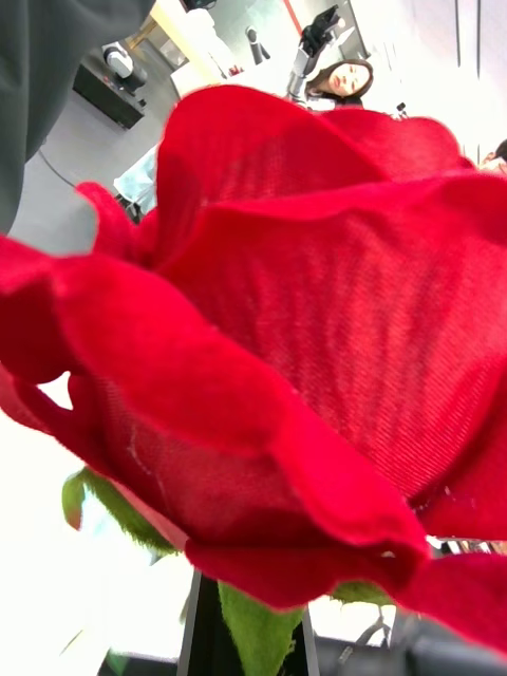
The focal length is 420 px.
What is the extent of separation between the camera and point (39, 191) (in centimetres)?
194.4

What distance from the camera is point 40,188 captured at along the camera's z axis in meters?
1.961

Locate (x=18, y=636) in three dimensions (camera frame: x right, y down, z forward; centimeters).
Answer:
(-18.9, 24.3, 33.3)

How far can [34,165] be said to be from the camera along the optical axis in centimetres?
200.6

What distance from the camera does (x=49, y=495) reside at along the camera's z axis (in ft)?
1.364

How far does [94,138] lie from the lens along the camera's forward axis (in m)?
2.687

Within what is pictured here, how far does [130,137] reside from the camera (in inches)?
126.78

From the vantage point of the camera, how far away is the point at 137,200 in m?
2.515

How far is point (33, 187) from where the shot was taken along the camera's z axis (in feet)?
6.295

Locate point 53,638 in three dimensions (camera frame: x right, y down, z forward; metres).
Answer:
(-0.170, 0.259, 0.353)

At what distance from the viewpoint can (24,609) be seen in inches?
13.61

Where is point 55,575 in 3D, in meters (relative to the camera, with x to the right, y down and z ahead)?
(-0.182, 0.220, 0.380)
